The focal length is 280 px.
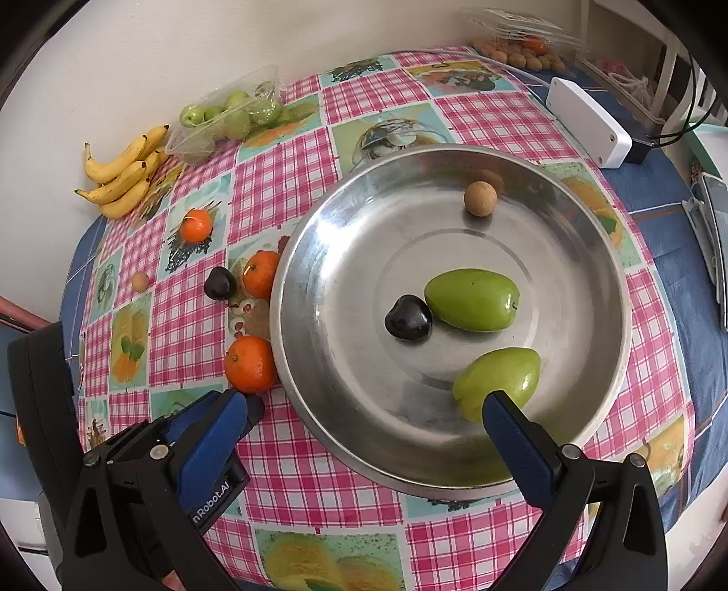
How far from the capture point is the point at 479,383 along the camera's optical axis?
0.131 meters

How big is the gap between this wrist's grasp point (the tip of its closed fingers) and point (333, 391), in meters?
0.047

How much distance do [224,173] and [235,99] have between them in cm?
15.5

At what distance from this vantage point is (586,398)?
0.397ft

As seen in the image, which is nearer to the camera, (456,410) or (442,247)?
(456,410)

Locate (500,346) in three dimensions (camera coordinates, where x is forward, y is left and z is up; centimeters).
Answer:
(16.1, -8.7, -2.2)

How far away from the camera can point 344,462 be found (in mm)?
134

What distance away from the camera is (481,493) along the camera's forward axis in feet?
0.368

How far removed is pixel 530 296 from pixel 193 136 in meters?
0.414

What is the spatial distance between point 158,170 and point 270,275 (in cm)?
45.4

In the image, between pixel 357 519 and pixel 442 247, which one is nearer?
pixel 357 519

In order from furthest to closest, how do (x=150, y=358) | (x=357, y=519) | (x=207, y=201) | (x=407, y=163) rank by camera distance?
1. (x=207, y=201)
2. (x=150, y=358)
3. (x=407, y=163)
4. (x=357, y=519)

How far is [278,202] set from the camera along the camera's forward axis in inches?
9.68

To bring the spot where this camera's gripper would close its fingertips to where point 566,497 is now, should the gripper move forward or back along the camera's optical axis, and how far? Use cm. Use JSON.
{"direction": "back", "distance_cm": 8.6}

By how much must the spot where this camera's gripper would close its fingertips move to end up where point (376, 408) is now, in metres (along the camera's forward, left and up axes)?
(0.040, -0.007, -0.024)

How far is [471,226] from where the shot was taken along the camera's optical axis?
0.621ft

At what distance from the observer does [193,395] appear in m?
0.209

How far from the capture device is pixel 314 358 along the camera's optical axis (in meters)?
0.176

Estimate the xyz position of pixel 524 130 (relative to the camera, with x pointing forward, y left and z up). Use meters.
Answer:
(0.203, -0.164, 0.185)

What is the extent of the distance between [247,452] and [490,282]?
20.5cm

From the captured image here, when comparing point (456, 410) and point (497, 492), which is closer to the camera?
point (497, 492)

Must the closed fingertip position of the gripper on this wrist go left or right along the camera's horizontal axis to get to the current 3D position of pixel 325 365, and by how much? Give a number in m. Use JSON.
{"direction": "left", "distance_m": 0.025}

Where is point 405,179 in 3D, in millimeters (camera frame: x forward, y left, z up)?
(196, -33, 102)

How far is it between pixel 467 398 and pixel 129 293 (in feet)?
1.344

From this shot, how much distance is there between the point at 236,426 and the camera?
93mm

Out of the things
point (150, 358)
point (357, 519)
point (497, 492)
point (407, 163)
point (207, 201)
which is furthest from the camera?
point (207, 201)

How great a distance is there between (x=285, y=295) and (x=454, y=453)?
0.474 ft
